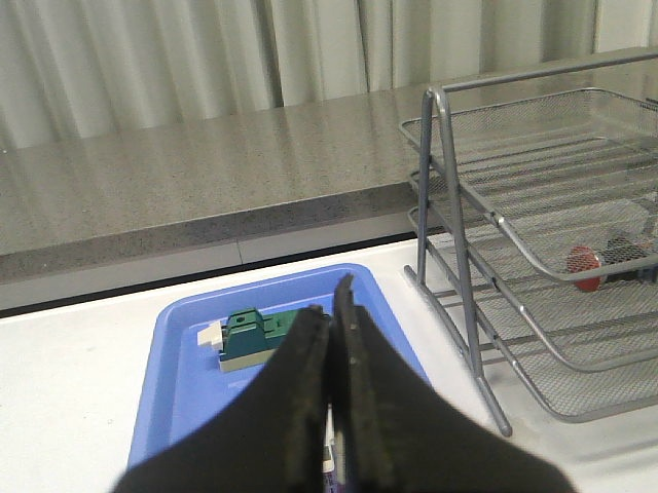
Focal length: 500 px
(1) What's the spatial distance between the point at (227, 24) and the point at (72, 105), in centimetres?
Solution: 41.0
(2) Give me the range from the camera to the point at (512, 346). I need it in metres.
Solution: 0.502
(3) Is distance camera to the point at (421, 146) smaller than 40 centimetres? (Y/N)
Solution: N
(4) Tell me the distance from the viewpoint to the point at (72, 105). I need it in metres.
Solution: 1.189
